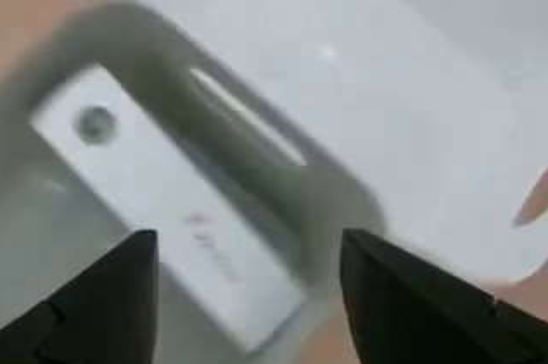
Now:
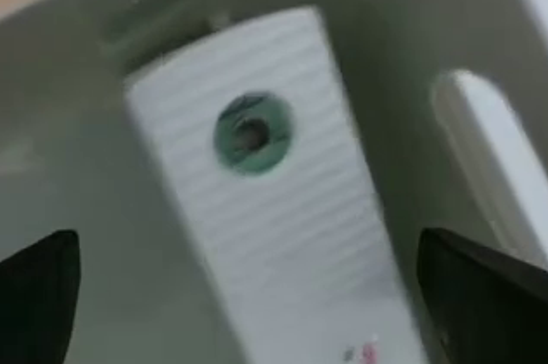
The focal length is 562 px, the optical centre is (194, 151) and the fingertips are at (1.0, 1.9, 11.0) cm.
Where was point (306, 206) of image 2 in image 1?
[137, 152]
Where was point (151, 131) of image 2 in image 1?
[49, 137]
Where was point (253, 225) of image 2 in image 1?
[114, 167]
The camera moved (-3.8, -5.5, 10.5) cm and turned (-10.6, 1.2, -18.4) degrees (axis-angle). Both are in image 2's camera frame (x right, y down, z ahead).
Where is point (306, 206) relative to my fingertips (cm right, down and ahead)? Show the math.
In image 1: (137, 152)
Lens distortion: small
With the camera's turn undone = (137, 152) rotated by (10.6, -1.2, 18.4) degrees = (143, 28)
Parallax in y = 28 - 206 = -178 px
Pixels from centre = 28 - 151 = -123 px
Depth = (focal length * move down - pixels from centre * move ahead) / parallax = (562 * (-5.5) - (-123) * 10.5) / (-178) = (-3091 - (-1291.5)) / (-178) = -1799.5 / (-178) = 10.1 cm
Right of the camera = (x - centre x) * depth / focal length = (306 - 194) * 10.1 / 562 = 2.0 cm
Down from the camera = (y - centre y) * depth / focal length = (206 - 151) * 10.1 / 562 = 1.0 cm
Offset = (right, down, depth) - fingertips = (2.0, 1.0, 10.1) - (1.0, 1.9, 11.0) = (1.0, -0.9, -0.9) cm
Between the fingers? maybe
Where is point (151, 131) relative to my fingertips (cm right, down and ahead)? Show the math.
In image 1: (49, 137)
Lens distortion: small
With the camera's turn undone = (49, 137) rotated by (10.6, -1.2, 18.4) degrees = (61, -17)
Parallax in y = -17 - 131 = -148 px
Pixels from centre = -17 - 151 = -168 px
Depth = (focal length * move down - pixels from centre * move ahead) / parallax = (562 * (-5.5) - (-168) * 10.5) / (-148) = (-3091 - (-1764)) / (-148) = -1327 / (-148) = 9.0 cm
Right of the camera = (x - centre x) * depth / focal length = (151 - 194) * 9.0 / 562 = -0.7 cm
Down from the camera = (y - centre y) * depth / focal length = (131 - 151) * 9.0 / 562 = -0.3 cm
Offset = (right, down, depth) - fingertips = (-0.7, -0.3, 9.0) - (1.0, 1.9, 11.0) = (-1.7, -2.2, -2.0) cm
Between the fingers? no
